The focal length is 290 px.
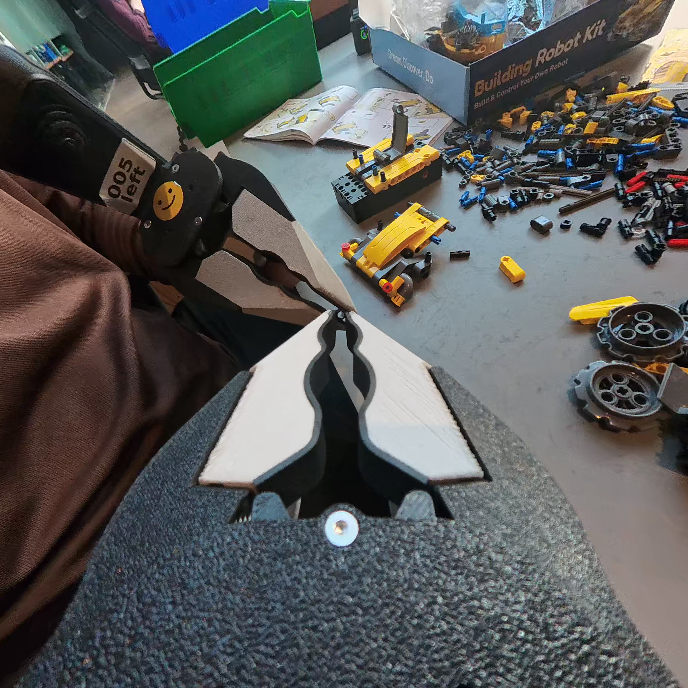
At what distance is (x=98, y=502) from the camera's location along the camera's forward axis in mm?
200

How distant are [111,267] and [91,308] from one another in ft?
0.217

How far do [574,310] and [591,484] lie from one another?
106 millimetres

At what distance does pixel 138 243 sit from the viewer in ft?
0.987

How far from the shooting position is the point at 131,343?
10.04 inches

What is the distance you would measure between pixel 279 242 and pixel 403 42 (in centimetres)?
43.3

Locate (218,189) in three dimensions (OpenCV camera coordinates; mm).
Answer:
(-76, -93, 174)

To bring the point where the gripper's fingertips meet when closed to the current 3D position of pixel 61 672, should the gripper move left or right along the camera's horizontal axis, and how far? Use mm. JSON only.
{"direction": "left", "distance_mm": 38}

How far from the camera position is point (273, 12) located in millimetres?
601

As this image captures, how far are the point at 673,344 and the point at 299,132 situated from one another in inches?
19.17

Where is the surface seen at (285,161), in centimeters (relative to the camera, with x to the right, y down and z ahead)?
(-8.7, -27.4, 43.3)

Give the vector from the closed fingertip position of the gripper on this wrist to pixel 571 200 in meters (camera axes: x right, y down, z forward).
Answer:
(0.193, -0.108, 0.092)

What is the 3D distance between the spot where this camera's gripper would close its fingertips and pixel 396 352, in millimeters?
55

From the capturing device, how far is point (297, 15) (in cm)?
52.6

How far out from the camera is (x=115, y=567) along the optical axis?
5.0 centimetres

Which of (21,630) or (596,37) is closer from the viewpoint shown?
(21,630)

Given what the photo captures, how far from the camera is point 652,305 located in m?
0.165

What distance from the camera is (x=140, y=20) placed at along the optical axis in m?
1.824

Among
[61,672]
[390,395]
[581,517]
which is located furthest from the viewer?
[581,517]

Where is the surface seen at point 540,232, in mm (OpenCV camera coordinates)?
(161, -92, 236)

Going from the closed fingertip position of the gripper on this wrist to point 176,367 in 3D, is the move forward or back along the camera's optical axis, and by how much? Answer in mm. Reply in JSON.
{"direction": "forward", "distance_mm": 130}

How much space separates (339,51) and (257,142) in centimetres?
33.1

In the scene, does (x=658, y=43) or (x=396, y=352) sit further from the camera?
(x=658, y=43)

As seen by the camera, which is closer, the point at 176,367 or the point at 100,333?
the point at 100,333

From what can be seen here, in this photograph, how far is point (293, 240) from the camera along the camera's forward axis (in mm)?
161

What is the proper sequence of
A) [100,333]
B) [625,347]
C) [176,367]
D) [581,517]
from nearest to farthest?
[581,517] → [625,347] → [100,333] → [176,367]

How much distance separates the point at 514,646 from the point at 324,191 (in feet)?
1.315
